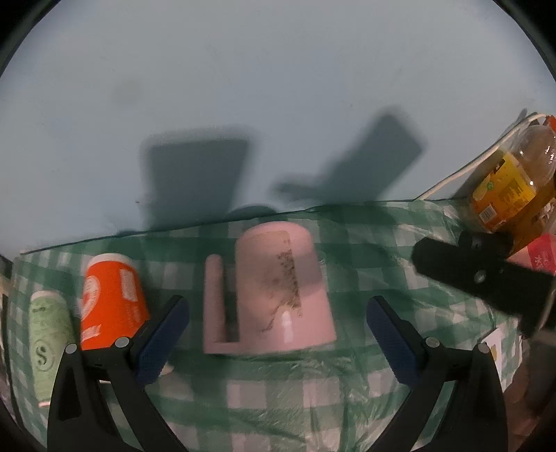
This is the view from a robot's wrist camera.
The spot at [204, 300] sits 19 cm from the camera.
The z-distance from the camera to the green checked tablecloth seen at [264, 393] is 15 cm.
Between the orange paper cup seen at [111, 303] and the spot at [378, 120], the nearer to the camera turns out to be the orange paper cup seen at [111, 303].
Seen from the camera, the pink mug seen at [278, 289] lies at a depth of 13 cm.
From the look of it, the spot at [225, 267] is 21 cm from the camera.
From where the picture was taken, the spot at [197, 373] is about 16 cm away.
